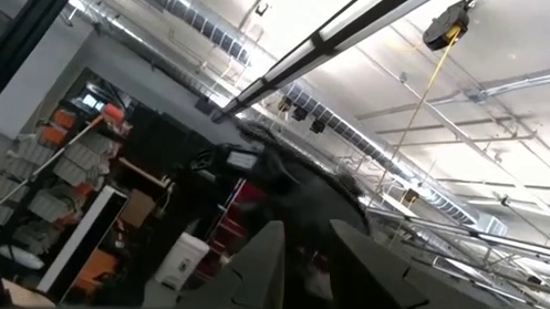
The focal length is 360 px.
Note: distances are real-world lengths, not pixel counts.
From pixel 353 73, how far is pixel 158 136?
2178 mm

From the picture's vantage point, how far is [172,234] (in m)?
0.621

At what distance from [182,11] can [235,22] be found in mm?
531

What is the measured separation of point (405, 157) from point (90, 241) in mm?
3590

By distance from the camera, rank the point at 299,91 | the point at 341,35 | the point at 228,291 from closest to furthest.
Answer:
the point at 228,291 → the point at 341,35 → the point at 299,91

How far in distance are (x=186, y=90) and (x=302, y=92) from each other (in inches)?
72.01

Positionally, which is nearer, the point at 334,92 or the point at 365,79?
the point at 365,79

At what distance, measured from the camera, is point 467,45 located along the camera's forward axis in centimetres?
256.5

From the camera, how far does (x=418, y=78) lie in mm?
3136

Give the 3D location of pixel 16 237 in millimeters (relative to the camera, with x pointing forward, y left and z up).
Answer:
(2259, 1692, -542)

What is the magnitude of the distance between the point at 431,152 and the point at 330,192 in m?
4.190

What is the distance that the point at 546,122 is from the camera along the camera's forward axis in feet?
9.236

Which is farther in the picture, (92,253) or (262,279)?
(92,253)

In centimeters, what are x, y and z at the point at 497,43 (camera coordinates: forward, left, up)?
(241.7, -147.8, 73.3)

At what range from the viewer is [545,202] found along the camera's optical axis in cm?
372.0

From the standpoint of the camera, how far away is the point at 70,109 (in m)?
2.318

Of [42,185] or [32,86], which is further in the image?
[32,86]

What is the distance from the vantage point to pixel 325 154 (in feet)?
16.068

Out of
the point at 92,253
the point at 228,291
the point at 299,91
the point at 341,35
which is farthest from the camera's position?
the point at 299,91

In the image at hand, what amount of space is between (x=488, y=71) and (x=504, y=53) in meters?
0.217

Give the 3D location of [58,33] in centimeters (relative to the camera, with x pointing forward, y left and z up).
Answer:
(441.0, 268.2, 148.9)

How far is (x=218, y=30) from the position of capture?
11.558 feet

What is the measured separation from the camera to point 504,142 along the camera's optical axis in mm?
3304
